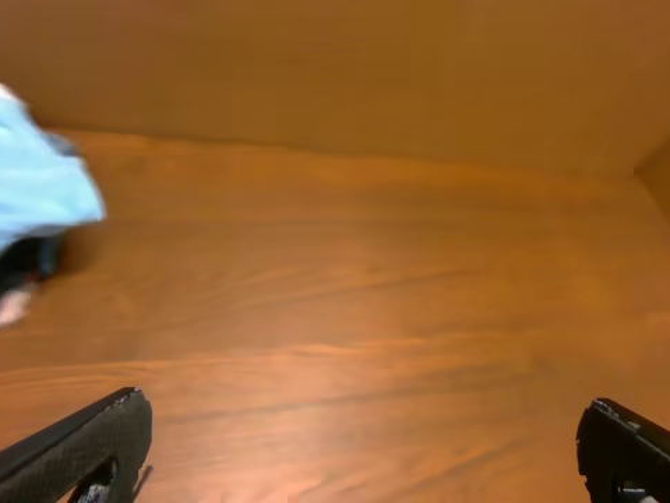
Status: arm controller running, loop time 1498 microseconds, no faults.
1. I need to know which is nearer the camera, pixel (572, 91) or pixel (197, 356).
Pixel (197, 356).
2. Is the gap between the camera and pixel (173, 288) smaller than 100 cm?
Yes.
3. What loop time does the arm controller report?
The arm controller reports a loop time of 1498 microseconds.
4. Pixel (3, 352) and pixel (197, 356): distance?
About 20.4 cm.
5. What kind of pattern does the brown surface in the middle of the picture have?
Streaky wood grain
6. From where the camera sits, does pixel (3, 352) lie nearer than the brown wall at (366, 70)?
Yes.
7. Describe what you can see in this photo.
A mostly empty brown wooden surface with two black gripper fingers at the bottom corners and a blurry light blue item at the left edge.
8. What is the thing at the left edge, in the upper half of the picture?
It is something light blue and blurry that looks like cloth, with dark and pinkish parts below it.
